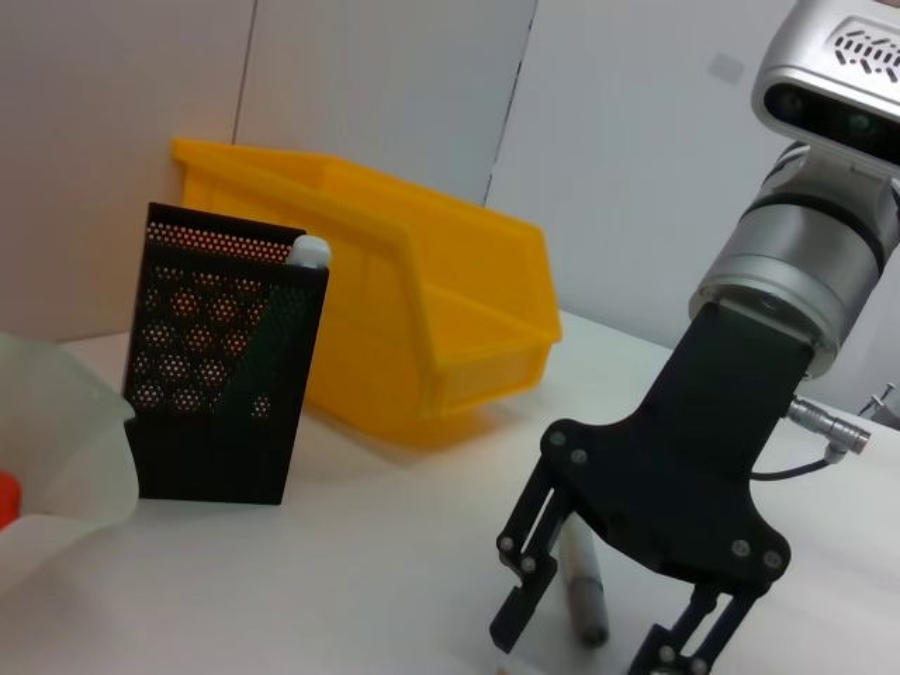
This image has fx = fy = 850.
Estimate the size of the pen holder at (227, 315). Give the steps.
Real span ≈ 12.8 cm
Edge pixels: (202, 499), (241, 219)
Apparent span = sqrt((241 - 202)^2 + (499 - 219)^2) = 283 px
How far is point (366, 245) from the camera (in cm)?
44.2
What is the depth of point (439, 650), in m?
0.31
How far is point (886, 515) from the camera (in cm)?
55.4
